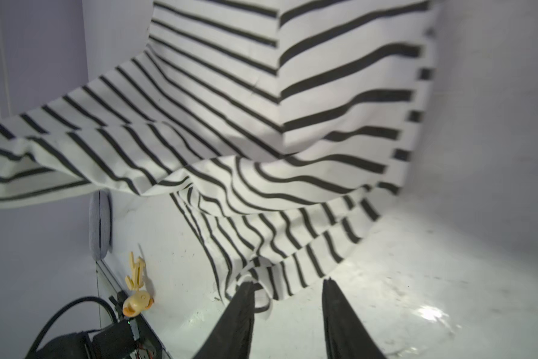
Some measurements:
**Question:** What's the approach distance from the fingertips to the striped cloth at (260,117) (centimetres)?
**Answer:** 12.1 cm.

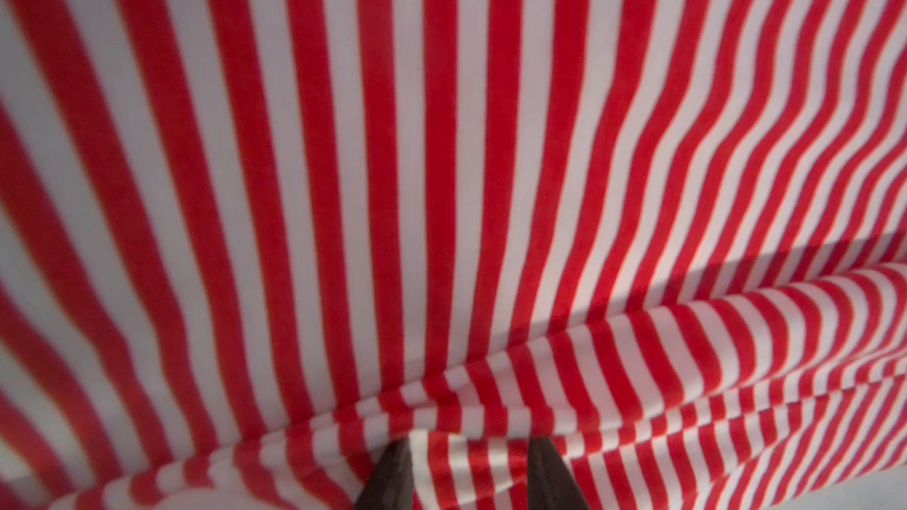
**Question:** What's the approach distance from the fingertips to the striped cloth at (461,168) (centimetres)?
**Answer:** 1.4 cm.

